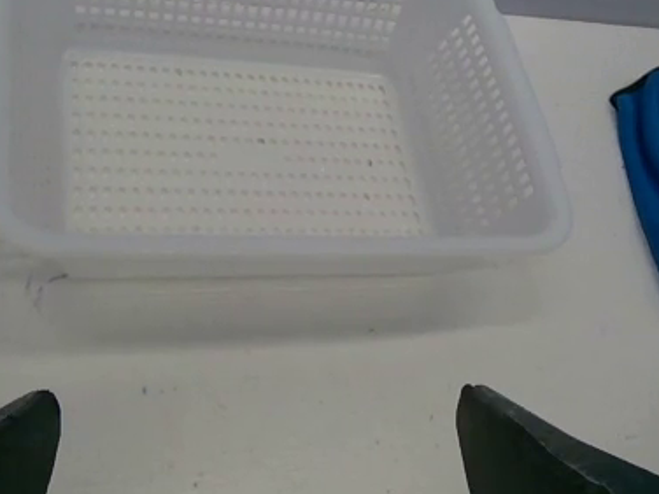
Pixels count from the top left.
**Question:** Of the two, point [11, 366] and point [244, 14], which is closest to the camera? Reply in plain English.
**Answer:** Point [11, 366] is the nearer one.

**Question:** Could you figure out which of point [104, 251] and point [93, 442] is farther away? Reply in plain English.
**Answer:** I think point [93, 442].

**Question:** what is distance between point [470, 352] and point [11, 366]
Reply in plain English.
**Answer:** Straight line: 30.2 cm.

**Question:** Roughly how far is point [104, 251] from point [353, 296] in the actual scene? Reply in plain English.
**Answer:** Around 20.1 cm, point to point.

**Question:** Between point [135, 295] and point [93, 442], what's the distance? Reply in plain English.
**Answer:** The distance is about 9.6 cm.

